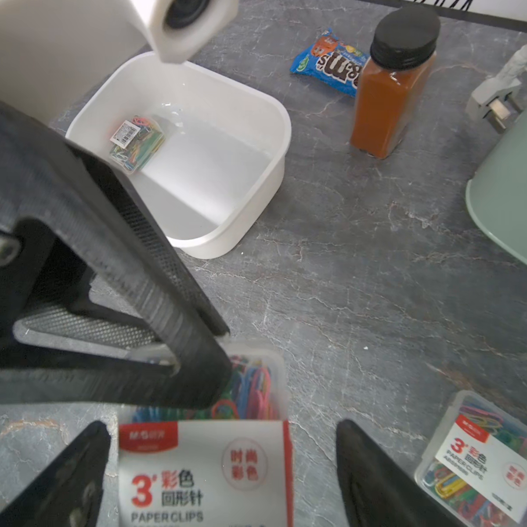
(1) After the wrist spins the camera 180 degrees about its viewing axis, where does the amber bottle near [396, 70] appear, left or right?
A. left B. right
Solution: A
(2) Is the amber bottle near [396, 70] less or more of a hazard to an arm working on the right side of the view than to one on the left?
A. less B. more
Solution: B
